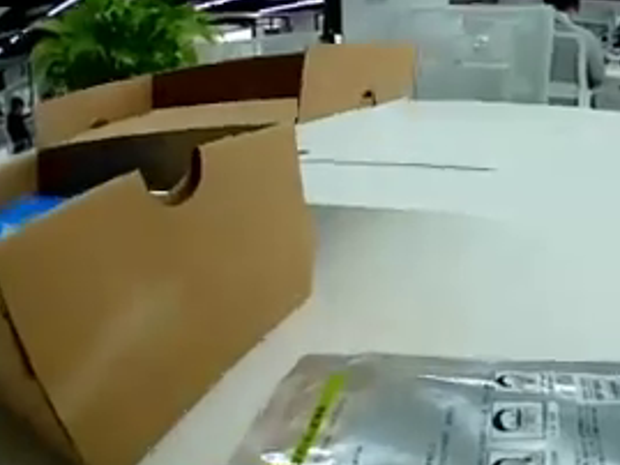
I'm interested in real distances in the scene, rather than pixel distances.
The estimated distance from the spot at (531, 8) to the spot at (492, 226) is 92.6 cm.
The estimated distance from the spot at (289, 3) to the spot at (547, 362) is 602.2 cm.
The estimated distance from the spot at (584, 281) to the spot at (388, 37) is 110.5 cm.
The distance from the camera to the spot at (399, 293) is 24.5 cm.
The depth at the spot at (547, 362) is 16.7 cm.
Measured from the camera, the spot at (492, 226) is 31.5 cm away.
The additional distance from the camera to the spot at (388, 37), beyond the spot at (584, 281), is 96.6 cm.
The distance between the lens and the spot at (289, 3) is 547.6 cm.
